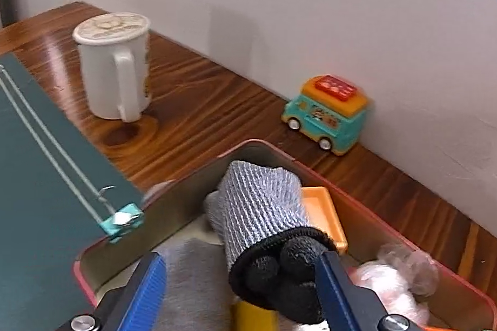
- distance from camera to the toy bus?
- Roughly 33.5 cm from the viewpoint.
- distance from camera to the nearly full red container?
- Roughly 17.3 cm from the viewpoint.
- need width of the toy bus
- Something like 7.9 cm.
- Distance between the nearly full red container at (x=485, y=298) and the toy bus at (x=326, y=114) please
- Best guess: 23.5 cm.
